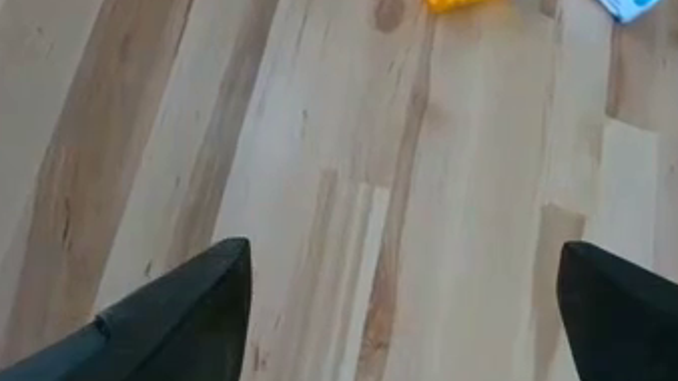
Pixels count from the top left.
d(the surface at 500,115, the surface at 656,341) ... 32.7 cm
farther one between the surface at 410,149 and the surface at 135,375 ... the surface at 410,149
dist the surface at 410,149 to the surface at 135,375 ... 31.7 cm
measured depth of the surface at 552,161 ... 39.6 cm
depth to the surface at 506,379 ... 36.0 cm
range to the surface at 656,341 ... 7.9 cm
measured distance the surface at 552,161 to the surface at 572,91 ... 5.2 cm
